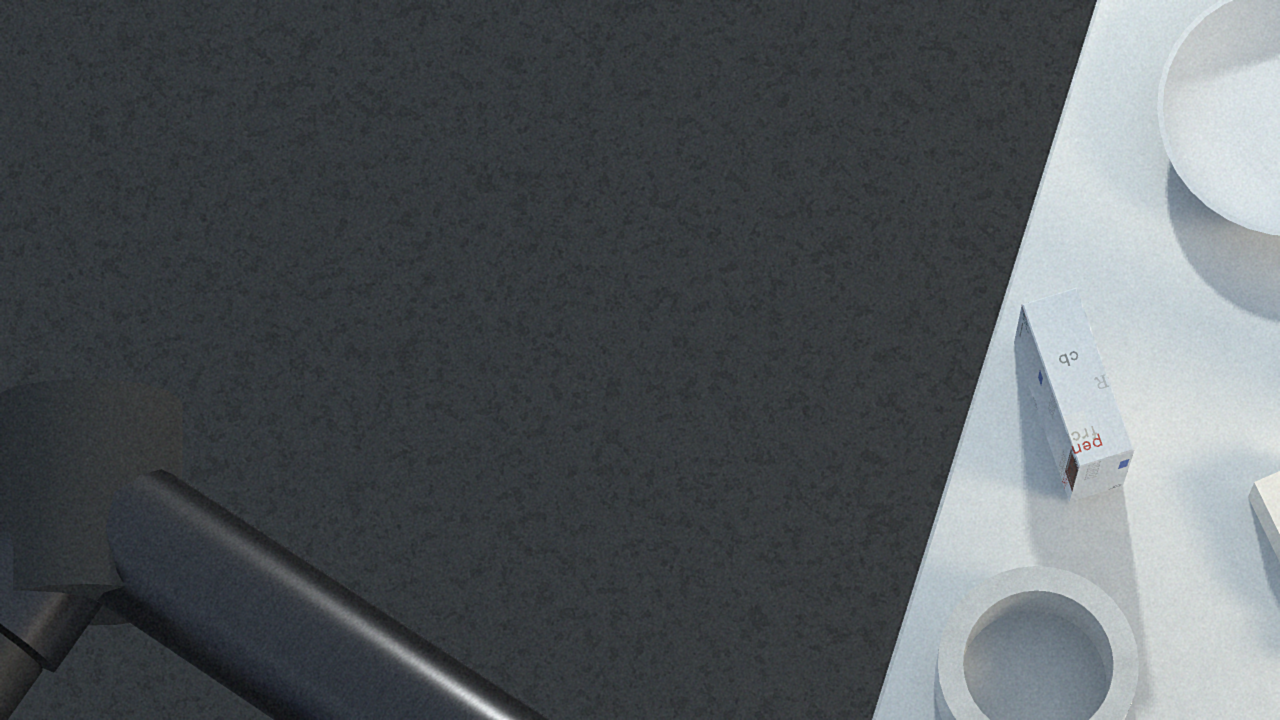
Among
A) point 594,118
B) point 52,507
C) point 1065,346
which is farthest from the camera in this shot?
point 594,118

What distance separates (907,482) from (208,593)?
4.671 ft

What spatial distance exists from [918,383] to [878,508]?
0.099 metres

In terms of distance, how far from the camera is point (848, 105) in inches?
139.11

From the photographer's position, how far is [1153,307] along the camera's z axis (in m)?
2.504

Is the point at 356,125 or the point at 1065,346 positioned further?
the point at 356,125

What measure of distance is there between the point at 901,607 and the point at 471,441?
33.6 cm

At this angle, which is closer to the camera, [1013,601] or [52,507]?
[52,507]

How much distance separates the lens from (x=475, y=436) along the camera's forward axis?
3472 mm

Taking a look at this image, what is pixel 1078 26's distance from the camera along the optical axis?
11.635 ft

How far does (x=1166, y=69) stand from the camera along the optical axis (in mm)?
2505

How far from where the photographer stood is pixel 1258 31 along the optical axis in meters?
2.530

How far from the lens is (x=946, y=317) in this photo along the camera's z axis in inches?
137.34

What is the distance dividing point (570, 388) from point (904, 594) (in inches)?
11.31

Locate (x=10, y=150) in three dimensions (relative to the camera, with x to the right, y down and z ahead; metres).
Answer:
(-0.468, -0.156, 3.537)

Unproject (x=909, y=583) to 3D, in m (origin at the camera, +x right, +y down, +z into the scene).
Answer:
(0.195, 0.161, 3.436)

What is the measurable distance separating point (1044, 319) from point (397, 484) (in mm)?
1112

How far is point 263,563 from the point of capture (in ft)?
6.858

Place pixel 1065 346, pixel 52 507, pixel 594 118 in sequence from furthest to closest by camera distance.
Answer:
pixel 594 118 → pixel 1065 346 → pixel 52 507

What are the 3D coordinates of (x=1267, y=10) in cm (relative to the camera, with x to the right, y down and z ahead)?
(33.3, -18.5, 252.5)

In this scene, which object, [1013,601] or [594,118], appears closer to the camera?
[1013,601]

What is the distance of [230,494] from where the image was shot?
11.365 feet

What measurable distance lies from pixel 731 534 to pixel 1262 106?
99.2 centimetres
